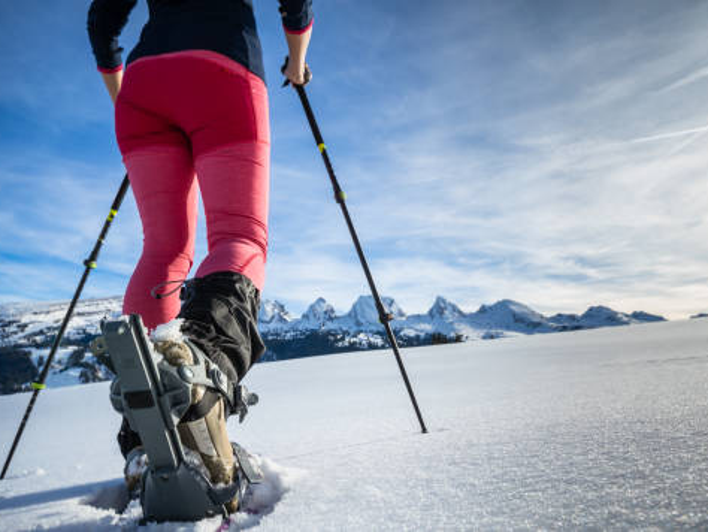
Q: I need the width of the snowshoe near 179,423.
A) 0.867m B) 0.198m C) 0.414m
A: B
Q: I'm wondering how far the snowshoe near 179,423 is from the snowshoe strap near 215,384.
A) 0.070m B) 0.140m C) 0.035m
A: A
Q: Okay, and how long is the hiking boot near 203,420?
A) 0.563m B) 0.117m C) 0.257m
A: C
